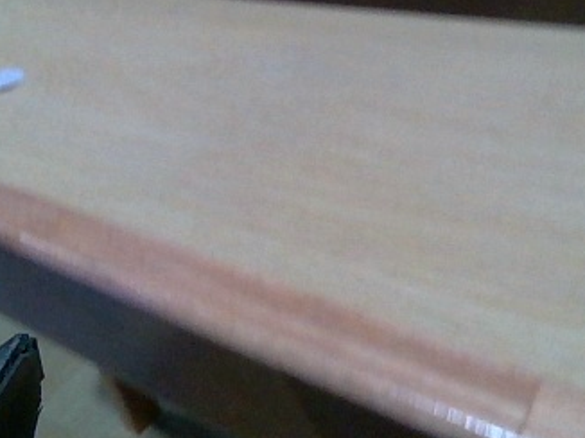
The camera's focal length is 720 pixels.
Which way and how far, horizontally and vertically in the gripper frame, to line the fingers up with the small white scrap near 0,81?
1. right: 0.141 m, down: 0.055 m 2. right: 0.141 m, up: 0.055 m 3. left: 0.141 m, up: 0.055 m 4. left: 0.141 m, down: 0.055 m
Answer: 4. left: 0.141 m, down: 0.055 m
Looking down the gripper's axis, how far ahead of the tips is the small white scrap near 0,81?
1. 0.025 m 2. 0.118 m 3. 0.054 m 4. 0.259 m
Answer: 4. 0.259 m
